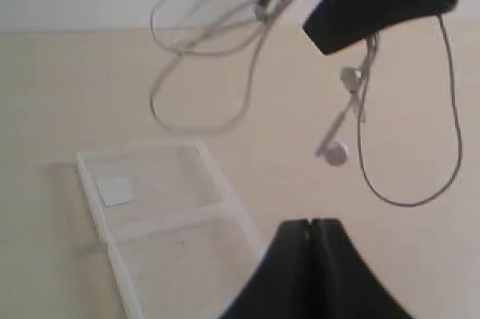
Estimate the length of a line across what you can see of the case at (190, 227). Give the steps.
Actual size ~ 11.6 cm
Edges: (107, 255), (242, 210)
Apparent size = sqrt((242 - 107)**2 + (255 - 210)**2) = 142 px
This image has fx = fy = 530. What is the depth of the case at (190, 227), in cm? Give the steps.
Distance from the camera = focal length * actual size / apparent size = 530 * 11.6 / 142 = 43.3 cm
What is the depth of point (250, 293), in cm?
8.5
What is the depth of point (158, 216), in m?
0.438
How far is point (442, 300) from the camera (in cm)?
45.1
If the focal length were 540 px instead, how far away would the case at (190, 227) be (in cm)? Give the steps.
Distance from the camera = focal length * actual size / apparent size = 540 * 11.6 / 142 = 44.1 cm
